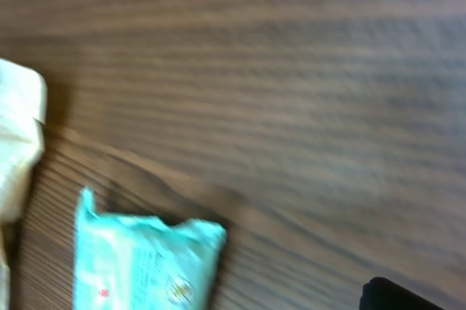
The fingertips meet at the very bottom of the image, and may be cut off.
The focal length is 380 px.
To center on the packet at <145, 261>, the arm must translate left.
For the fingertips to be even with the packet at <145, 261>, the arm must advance 6.7 centimetres.
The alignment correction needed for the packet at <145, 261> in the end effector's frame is 1.7 centimetres left and 4.6 centimetres down.
